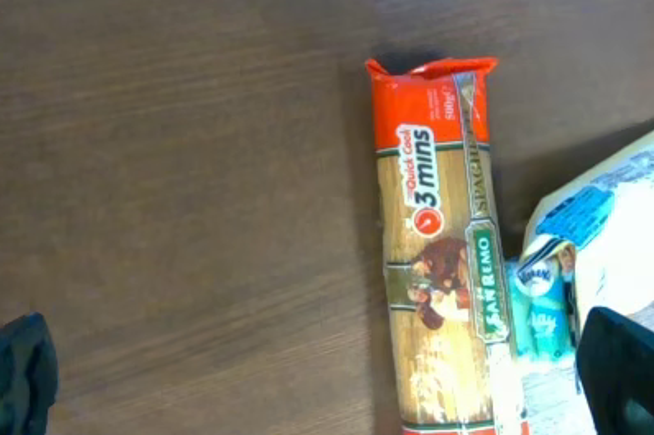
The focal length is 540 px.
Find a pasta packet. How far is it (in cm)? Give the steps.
Pixel: (444, 266)
Edges: (385, 259), (499, 248)
Size in pixels = √((499 − 385)² + (259 − 248)²) = 115 px
Actual size ≈ 7.8 cm
Distance from the camera = focal length × actual size ÷ size in pixels = 540 × 7.8 ÷ 115 = 36.6 cm
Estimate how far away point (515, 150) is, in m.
0.42
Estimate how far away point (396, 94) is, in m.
0.37
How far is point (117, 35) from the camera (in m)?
0.38
